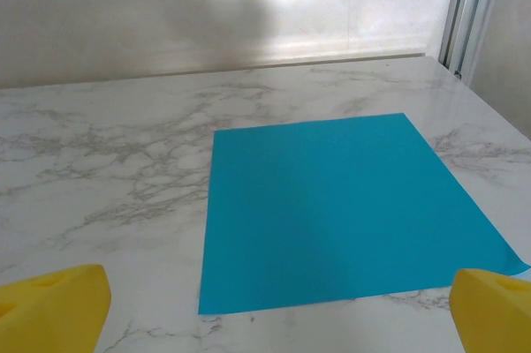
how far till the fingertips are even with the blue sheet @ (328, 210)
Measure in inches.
6 inches
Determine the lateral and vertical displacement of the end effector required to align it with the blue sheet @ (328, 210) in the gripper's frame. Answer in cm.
right 3 centimeters / down 7 centimeters
